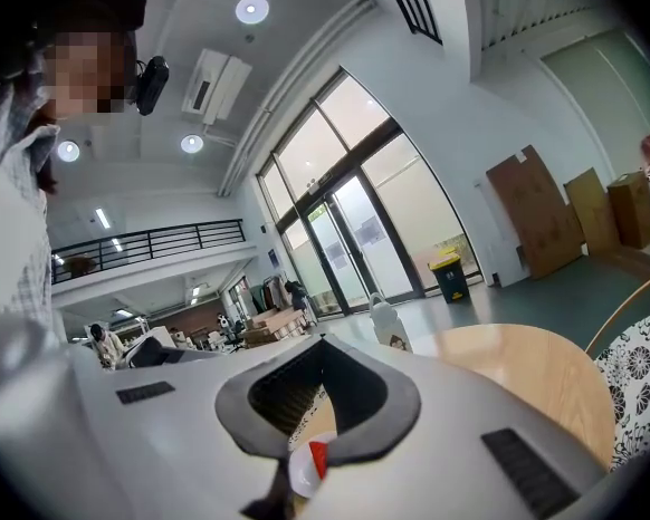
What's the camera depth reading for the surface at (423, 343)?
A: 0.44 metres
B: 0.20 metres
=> A
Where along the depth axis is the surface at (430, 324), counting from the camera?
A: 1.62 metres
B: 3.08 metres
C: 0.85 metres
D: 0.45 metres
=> A
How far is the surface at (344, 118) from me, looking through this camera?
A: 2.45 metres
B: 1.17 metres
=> A
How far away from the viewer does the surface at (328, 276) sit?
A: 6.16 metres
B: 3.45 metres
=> B
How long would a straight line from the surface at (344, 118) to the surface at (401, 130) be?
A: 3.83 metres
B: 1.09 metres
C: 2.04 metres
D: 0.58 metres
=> B
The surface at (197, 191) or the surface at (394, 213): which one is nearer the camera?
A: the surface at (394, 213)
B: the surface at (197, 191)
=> A
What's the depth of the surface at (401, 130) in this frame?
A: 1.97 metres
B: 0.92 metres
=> A
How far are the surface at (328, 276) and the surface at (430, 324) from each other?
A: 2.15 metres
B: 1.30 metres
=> A
